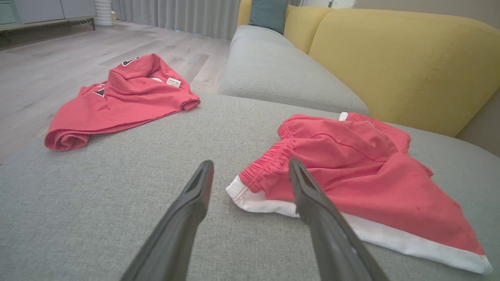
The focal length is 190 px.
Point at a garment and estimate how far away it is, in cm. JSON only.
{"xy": [145, 93], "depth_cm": 36.3}
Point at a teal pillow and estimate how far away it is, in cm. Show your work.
Location: (268, 11)
Edges: (250, 11), (285, 17)
Apparent size = sqrt((285 - 250)^2 + (17 - 11)^2) = 36 px
Real size: about 43.9 cm
Depth = focal length * real size / apparent size = 190 * 43.9 / 36 = 231.7 cm
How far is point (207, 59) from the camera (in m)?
2.07
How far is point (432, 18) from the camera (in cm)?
59.1
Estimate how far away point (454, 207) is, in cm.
22.7
